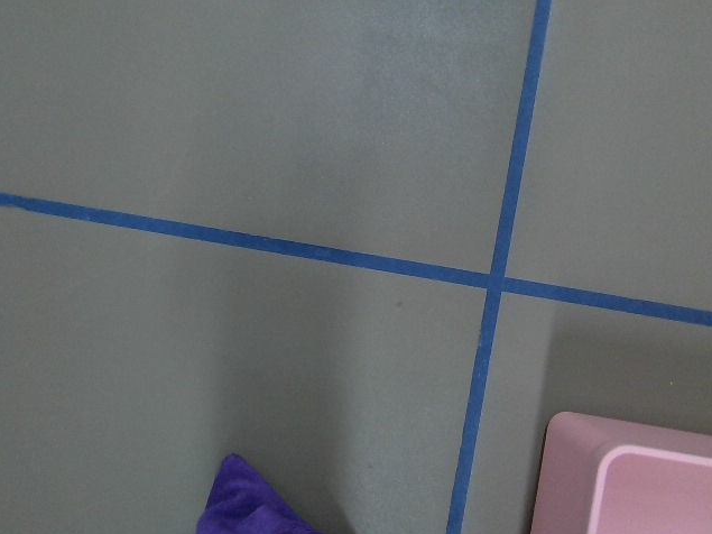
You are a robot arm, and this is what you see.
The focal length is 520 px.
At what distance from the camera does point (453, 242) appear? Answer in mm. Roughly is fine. 358
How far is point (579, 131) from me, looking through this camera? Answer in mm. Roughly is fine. 355
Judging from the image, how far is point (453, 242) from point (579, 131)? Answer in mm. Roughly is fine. 115
